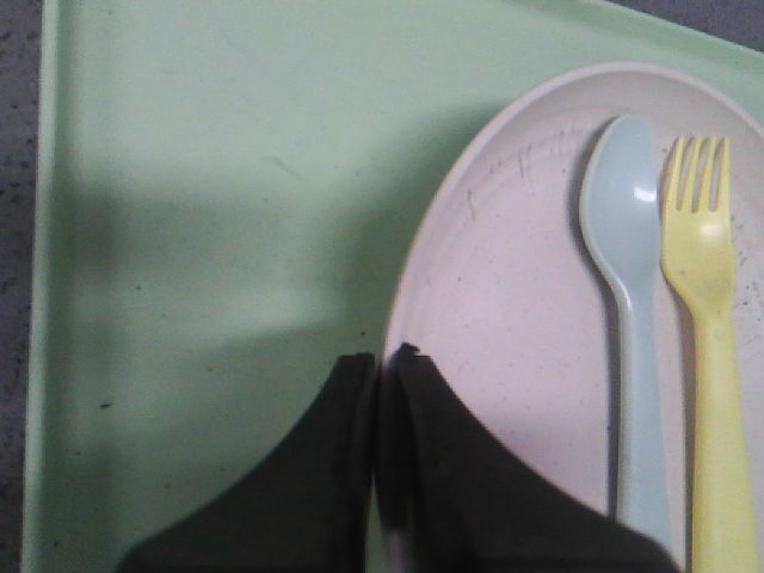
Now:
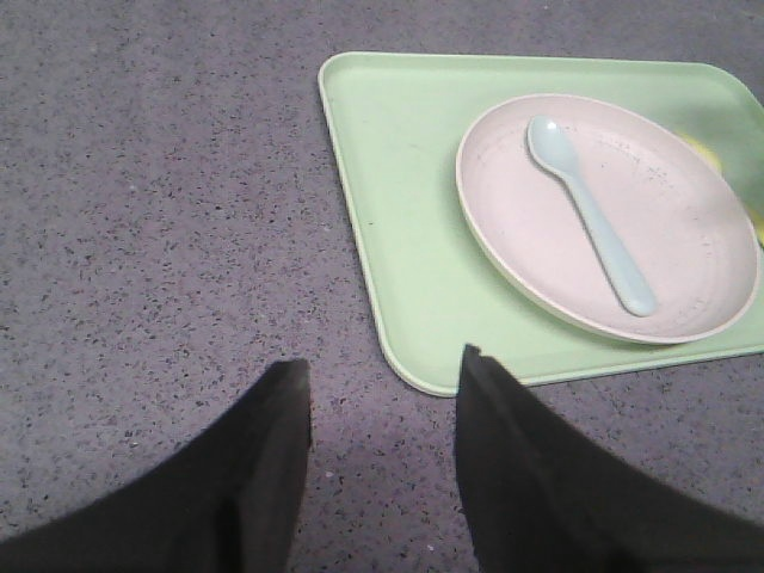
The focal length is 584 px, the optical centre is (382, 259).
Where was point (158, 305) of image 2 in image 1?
out of view
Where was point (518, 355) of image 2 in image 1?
out of view
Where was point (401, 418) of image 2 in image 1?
out of view
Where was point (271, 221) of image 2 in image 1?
out of view
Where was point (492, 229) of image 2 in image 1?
hidden
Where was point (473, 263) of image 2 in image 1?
hidden
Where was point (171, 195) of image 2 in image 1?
out of view
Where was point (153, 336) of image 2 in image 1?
out of view
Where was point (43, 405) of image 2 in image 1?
out of view
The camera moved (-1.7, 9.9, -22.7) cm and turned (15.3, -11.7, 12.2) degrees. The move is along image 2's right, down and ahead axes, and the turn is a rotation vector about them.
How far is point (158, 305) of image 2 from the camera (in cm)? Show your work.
Match in image 1: out of view, so can't triangulate
Depth by eye ≈ 29.7 cm
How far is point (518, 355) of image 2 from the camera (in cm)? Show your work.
Match in image 1: out of view, so can't triangulate
Depth by eye ≈ 32.0 cm
